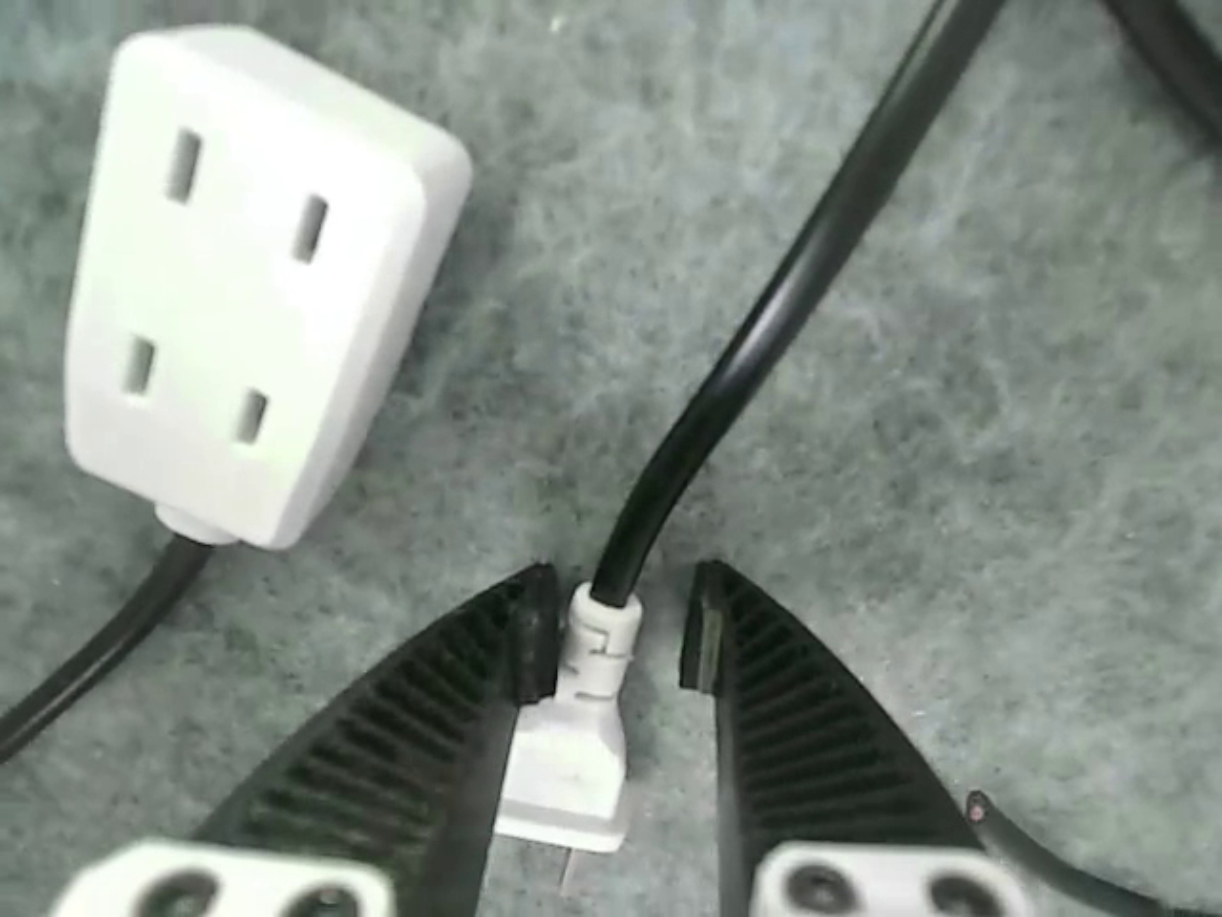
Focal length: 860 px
Query: From this vantage point, how far off is the outlet socket near [239, 287]? In inches, please. Reply in plain English.
Result: 3.3 inches or so.
Query: Please estimate the real-world length of the outlet socket near [239, 287], taking its longest visible dimension. In inches, please. Reply in plain English.
Result: I'd put the outlet socket near [239, 287] at 2.0 inches.
Query: How far into the scene is the two-prong plug near [568, 755], counting from the camera? In inches, please. Reply in plain English.
Result: The depth is 4.7 inches.
